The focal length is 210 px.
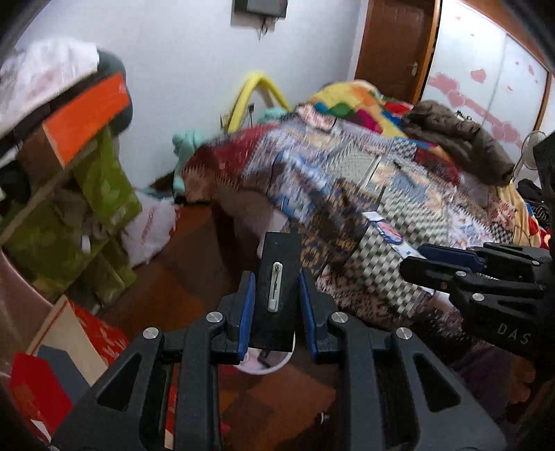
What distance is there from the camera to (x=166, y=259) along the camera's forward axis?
80.1 centimetres

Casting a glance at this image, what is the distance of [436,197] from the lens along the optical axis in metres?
0.474

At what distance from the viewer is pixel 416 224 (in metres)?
0.392

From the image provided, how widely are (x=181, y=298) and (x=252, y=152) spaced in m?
0.581

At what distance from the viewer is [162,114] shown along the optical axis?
0.840 m

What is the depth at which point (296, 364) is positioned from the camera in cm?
58.7

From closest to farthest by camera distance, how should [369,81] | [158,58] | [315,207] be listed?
[315,207]
[158,58]
[369,81]

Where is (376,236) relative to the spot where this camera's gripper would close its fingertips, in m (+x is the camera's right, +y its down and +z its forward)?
(0.202, -0.009, 0.273)

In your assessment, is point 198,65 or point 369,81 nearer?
point 198,65

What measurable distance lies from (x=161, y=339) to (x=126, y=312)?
827 millimetres

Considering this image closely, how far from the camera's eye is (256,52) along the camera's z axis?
1.048m

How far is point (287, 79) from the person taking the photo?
4.786 ft

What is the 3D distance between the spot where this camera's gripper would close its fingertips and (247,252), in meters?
0.754

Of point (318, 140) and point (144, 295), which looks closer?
point (318, 140)

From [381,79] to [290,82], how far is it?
166.6cm

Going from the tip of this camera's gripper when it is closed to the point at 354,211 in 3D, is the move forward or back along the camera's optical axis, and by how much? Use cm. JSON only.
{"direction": "forward", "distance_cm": 29.0}

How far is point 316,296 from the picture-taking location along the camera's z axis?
94 mm

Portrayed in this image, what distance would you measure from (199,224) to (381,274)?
801 mm

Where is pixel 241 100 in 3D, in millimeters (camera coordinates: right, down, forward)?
(-227, -765, 1153)

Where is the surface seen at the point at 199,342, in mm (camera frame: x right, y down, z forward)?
(-27, 42, 63)

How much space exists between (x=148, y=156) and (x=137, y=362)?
111.6 cm

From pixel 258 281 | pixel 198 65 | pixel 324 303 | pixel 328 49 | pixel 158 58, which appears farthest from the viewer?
pixel 328 49

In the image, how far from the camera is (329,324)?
7.6cm

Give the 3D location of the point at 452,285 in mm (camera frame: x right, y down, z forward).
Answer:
(100, 35, 87)

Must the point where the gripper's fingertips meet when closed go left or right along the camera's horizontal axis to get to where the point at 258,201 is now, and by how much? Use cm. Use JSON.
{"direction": "left", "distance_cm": 4.5}

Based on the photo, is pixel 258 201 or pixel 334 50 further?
pixel 334 50

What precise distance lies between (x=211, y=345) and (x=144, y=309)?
2.620 ft
